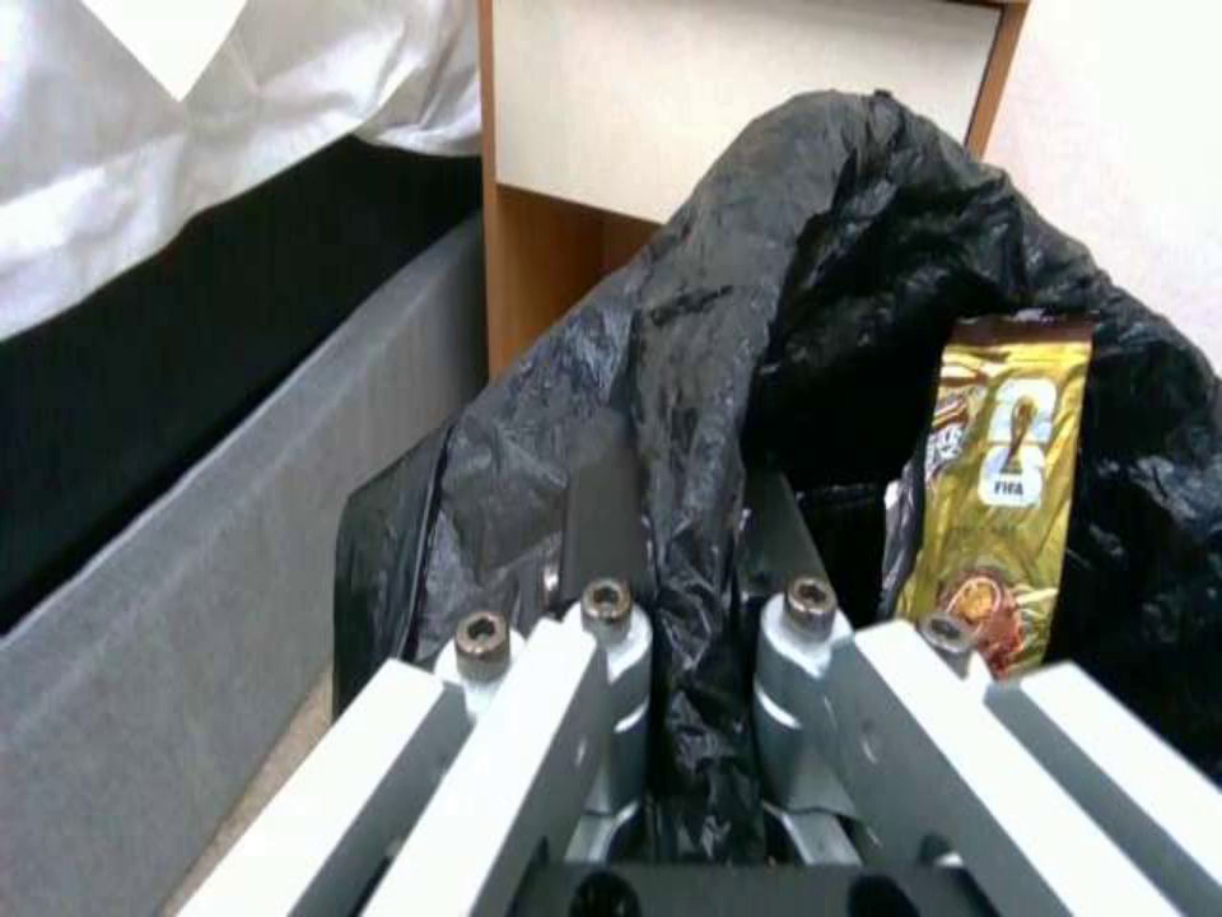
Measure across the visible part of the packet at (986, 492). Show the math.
Real span ≈ 5.3 cm
Edges: (908, 482), (1070, 503)
Span in pixels = √((1070 − 908)² + (503 − 482)²) = 163 px
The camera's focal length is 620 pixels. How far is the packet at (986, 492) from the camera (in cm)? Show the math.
Distance = focal length × real span / span in pixels = 620 × 5.3 / 163 = 20.2 cm
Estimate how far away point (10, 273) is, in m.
0.252
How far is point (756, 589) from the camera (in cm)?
10.1
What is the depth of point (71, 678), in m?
0.334
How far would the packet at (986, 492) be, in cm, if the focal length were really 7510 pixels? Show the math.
Distance = focal length × real span / span in pixels = 7510 × 5.3 / 163 = 244.2 cm
